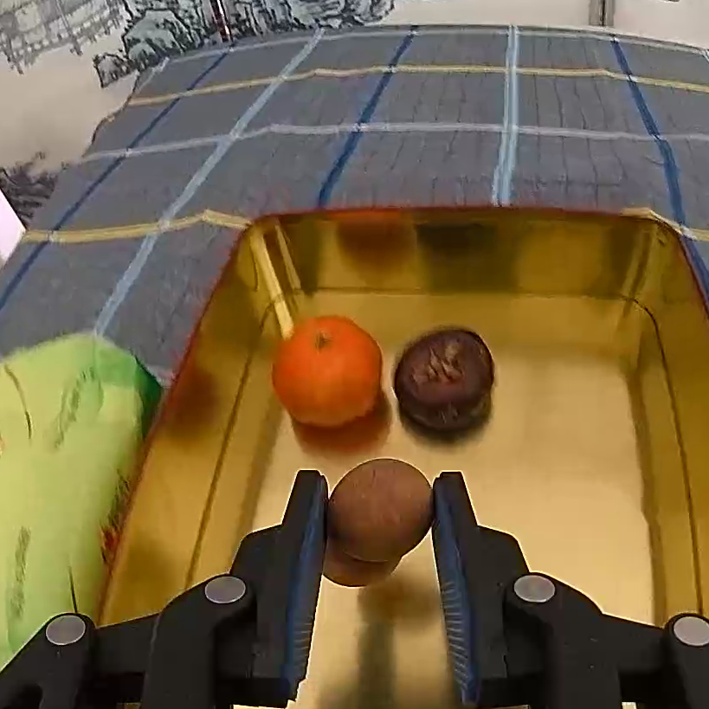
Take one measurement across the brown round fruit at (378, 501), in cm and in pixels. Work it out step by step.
Actual span ≈ 2.2 cm
Edges: (378, 459), (378, 562)
Span in pixels = 562 - 459 = 103 px
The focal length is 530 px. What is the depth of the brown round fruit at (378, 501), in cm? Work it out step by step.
Distance from the camera = focal length · actual span / span in pixels = 530 · 2.2 / 103 = 11.3 cm
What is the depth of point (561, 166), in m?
0.291
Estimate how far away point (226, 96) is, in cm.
43.0
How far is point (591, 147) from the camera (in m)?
0.304
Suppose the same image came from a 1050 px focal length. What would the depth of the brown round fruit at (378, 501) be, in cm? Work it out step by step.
Distance from the camera = focal length · actual span / span in pixels = 1050 · 2.2 / 103 = 22.4 cm
